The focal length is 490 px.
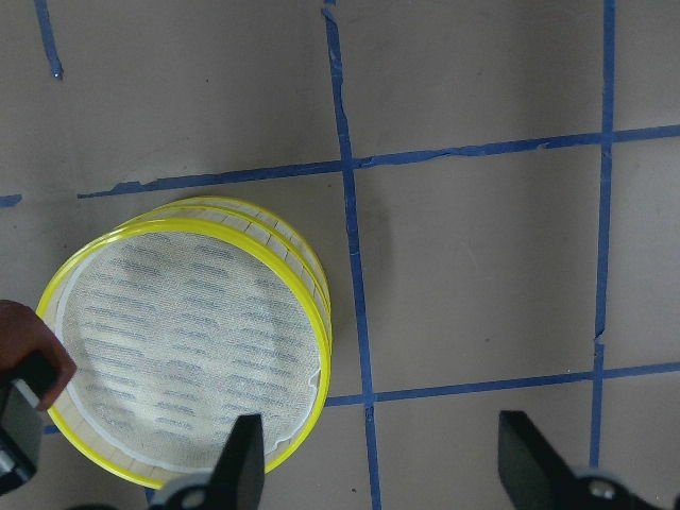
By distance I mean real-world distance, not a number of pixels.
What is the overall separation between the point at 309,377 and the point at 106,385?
167 mm

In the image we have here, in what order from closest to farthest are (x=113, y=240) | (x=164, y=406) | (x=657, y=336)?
(x=113, y=240) → (x=164, y=406) → (x=657, y=336)

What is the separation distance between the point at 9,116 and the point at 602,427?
0.65 m

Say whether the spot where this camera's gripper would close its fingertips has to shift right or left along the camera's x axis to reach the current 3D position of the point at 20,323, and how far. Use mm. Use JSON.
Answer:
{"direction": "left", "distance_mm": 200}

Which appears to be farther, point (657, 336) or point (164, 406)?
point (657, 336)

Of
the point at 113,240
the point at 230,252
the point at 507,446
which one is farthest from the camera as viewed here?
the point at 230,252

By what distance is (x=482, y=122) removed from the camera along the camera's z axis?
441 mm

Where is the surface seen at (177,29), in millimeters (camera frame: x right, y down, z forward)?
(-140, -192, 419)

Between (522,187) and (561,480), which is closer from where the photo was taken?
(561,480)

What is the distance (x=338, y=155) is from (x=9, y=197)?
12.03 inches

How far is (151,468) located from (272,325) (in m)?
0.16

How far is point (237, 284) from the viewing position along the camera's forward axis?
0.39m

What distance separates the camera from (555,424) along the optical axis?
0.52 metres

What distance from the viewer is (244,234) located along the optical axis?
346mm

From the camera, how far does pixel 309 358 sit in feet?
1.30

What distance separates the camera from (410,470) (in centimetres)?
53.1

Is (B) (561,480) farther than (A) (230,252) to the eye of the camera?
No

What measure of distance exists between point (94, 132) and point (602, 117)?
45.5cm

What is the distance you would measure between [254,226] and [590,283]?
32.8 cm

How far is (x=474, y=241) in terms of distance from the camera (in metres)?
0.47

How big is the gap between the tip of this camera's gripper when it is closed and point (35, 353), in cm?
23.0

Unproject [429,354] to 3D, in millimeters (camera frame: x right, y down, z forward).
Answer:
(88, 100, 497)

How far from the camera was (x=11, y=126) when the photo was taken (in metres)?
0.44

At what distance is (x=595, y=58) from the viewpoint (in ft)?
1.41

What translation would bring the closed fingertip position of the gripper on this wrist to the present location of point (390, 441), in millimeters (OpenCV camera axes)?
(39, 139, 362)

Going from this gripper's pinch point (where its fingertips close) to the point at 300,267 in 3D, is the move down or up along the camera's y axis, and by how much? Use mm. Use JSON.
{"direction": "up", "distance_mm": 48}

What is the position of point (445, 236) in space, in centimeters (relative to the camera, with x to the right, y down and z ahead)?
(9.8, -1.8, 46.7)
